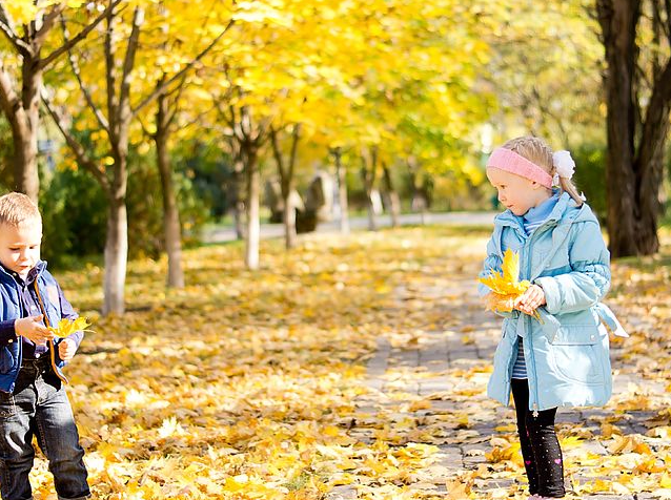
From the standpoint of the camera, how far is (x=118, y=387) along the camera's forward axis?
8.19m

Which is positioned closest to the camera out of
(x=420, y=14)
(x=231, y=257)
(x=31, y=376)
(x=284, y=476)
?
(x=31, y=376)

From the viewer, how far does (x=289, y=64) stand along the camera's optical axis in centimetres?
1290

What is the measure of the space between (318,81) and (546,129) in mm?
18452

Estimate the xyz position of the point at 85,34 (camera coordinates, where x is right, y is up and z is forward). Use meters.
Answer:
(-1.91, 1.65, 8.74)

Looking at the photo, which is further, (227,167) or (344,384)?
(227,167)

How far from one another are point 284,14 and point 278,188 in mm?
26962

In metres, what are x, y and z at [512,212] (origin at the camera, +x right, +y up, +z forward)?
(0.73, 0.15, 4.67)

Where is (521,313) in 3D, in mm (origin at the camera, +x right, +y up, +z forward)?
(745, -255, 4561)

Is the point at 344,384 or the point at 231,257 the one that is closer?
the point at 344,384

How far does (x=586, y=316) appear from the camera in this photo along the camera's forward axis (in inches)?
180

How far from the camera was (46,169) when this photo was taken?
69.5 ft

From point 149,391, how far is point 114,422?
1060 millimetres

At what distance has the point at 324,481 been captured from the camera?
5316 mm

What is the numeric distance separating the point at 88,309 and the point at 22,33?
4.32 m

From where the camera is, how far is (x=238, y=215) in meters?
32.8

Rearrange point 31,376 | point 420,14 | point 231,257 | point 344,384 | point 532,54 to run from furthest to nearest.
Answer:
point 532,54, point 231,257, point 420,14, point 344,384, point 31,376

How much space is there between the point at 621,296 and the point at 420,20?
4.49m

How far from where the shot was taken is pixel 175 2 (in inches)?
460

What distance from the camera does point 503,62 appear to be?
30.8 metres

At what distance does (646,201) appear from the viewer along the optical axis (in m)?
17.1

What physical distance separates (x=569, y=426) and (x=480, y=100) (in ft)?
38.5

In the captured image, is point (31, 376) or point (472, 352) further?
point (472, 352)
